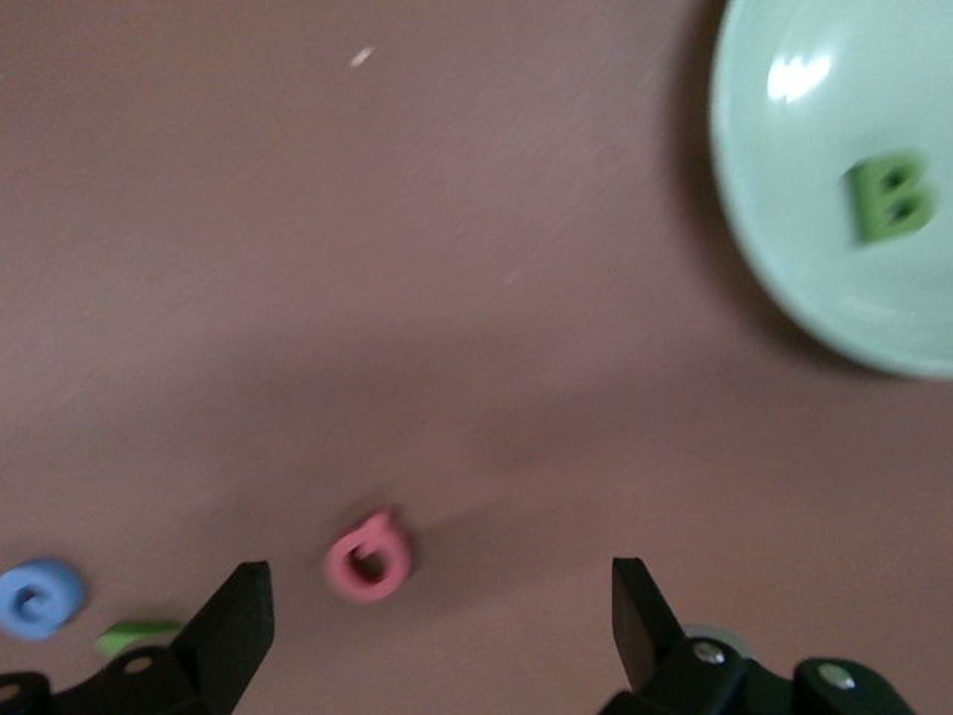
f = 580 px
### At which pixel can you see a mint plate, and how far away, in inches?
x=804, y=224, 8.5 inches

